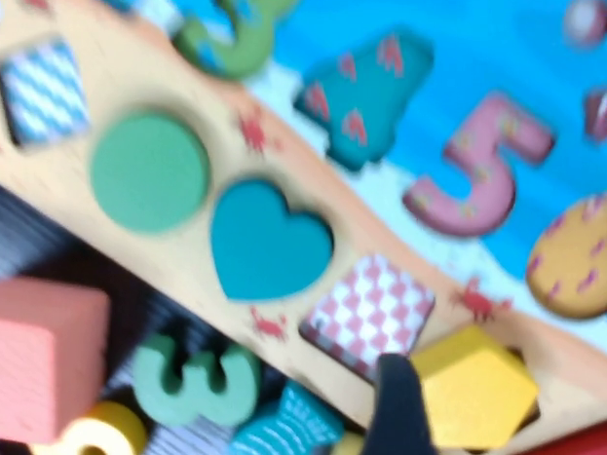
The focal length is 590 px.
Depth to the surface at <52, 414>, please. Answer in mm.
178

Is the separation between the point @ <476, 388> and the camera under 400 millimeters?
Yes.

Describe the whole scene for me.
A colourful puzzle board with a blue area and a sandy strip runs diagonally across the view, holding number and shape pieces. More loose pieces and a pink block lie beside it at the lower left. The picture is somewhat blurry, and a dark gripper tip shows at the bottom edge.

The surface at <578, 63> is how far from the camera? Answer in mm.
146

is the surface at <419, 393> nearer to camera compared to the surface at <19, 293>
Yes.

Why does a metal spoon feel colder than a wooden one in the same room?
Metal conducts heat away from your hand faster than wood does.

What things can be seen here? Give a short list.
Number pieces, shape pieces, a puzzle board, a pink block

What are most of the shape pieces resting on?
They are on a printed board with blue and sandy-coloured areas.

